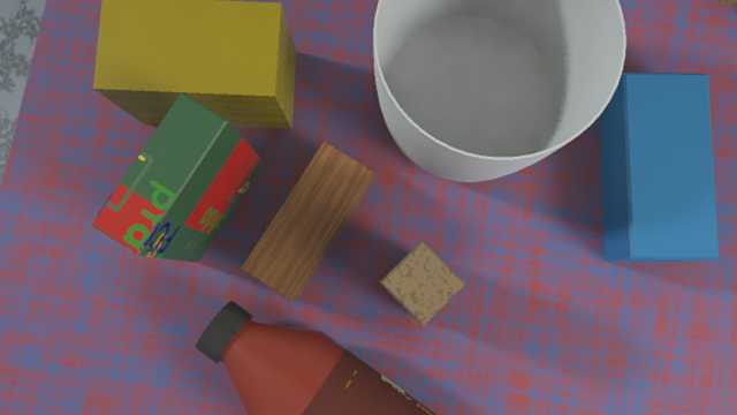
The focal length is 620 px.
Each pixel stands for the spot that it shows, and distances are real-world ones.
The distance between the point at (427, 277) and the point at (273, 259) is 9 centimetres.
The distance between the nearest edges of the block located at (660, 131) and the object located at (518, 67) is 2 centimetres.
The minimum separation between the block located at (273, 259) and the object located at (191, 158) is 3 centimetres.
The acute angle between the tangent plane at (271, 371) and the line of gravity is 61°.
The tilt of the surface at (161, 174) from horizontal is 0°.
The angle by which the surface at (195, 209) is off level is 90°.
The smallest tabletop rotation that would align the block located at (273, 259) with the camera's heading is 34°.
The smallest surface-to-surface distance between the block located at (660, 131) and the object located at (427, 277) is 9 centimetres.
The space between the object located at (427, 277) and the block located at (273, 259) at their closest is 3 centimetres.
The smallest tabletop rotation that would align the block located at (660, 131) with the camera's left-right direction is 90°.
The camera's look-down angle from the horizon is 83°.
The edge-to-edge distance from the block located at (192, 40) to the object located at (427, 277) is 10 centimetres.
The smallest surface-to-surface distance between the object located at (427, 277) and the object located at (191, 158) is 9 centimetres.
